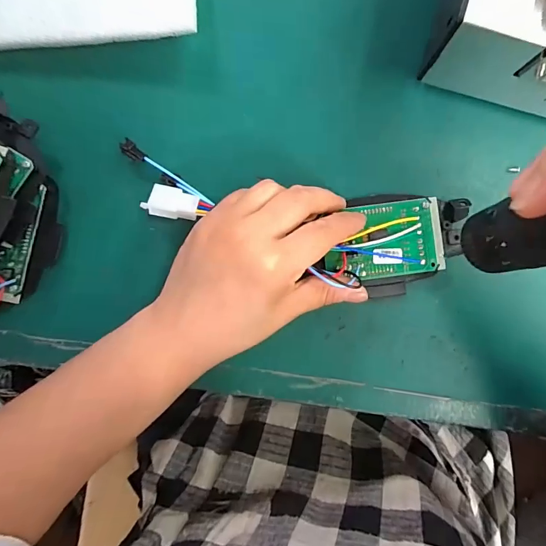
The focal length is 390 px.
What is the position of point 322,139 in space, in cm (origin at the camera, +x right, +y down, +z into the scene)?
(3.8, -9.9, 27.7)

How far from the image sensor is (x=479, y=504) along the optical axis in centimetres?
41.0

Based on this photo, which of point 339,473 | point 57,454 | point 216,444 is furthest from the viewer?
point 216,444

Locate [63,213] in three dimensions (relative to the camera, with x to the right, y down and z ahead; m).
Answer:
(-0.141, -0.042, 0.284)

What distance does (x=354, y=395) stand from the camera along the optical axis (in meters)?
0.281

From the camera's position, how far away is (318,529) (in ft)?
0.930

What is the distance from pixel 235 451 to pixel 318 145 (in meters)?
0.276

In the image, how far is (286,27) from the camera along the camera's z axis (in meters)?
0.259

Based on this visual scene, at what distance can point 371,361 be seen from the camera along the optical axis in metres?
0.278

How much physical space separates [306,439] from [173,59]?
0.333 metres

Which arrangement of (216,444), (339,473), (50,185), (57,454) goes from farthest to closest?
(216,444) > (339,473) > (50,185) > (57,454)

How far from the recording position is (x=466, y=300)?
263 millimetres

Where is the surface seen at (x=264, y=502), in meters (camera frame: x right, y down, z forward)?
(-0.003, 0.174, 0.322)

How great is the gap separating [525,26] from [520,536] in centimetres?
48.8

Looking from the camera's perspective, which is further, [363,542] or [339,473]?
[339,473]

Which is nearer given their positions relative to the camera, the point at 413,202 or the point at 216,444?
the point at 413,202

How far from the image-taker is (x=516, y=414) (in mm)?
267

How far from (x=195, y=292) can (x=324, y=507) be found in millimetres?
206

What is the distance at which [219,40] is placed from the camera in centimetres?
26.0

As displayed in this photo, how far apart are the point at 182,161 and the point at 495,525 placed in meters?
0.457

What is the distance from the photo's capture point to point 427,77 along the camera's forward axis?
0.238 meters

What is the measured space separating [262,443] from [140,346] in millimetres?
186

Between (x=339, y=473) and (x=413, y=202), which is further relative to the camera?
(x=339, y=473)
